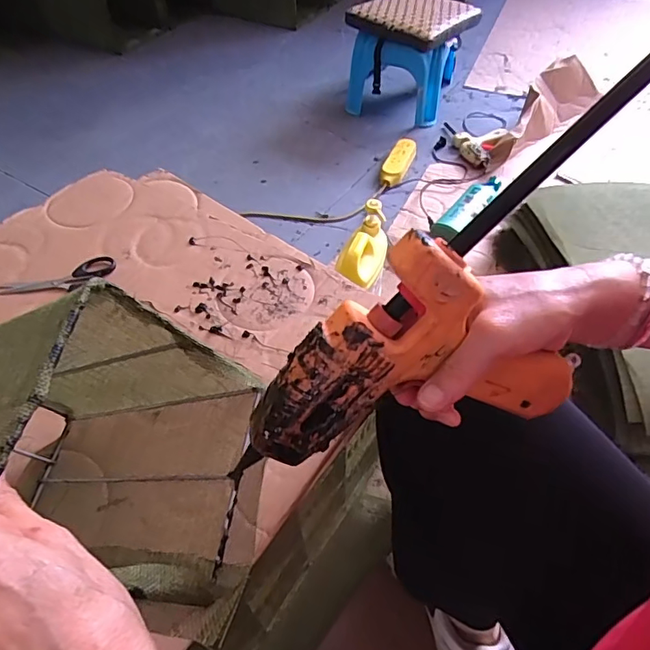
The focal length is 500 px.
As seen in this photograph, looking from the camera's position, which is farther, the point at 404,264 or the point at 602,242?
the point at 602,242

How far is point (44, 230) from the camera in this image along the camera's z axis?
0.68 m

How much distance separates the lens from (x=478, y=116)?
149.4 cm

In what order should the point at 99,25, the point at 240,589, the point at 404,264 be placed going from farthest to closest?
1. the point at 99,25
2. the point at 240,589
3. the point at 404,264

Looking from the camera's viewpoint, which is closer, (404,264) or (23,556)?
(23,556)

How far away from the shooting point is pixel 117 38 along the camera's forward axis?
1861mm

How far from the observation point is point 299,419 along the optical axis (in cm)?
27.8

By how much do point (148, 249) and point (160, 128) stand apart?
990mm

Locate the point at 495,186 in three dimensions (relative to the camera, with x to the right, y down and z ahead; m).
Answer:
(0.424, -0.343, 1.232)

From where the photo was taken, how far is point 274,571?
0.61m

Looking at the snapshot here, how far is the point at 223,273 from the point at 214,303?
4.8 cm

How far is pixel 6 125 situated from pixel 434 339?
5.485ft

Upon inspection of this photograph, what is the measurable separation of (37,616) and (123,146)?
1.49 metres

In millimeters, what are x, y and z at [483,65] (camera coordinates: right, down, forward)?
(535, -872, 1669)

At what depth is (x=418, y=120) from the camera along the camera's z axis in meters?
1.50

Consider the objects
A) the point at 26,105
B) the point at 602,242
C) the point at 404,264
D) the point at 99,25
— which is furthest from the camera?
the point at 99,25

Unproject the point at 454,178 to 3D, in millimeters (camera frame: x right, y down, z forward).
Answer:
(339, -386, 1305)

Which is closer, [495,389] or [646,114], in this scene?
[495,389]

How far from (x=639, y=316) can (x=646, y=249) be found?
0.78 m

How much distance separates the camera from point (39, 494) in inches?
17.41

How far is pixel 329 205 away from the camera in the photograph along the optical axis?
4.078 ft

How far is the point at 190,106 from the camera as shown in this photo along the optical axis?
1.55 meters

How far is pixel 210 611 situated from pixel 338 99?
159.3cm
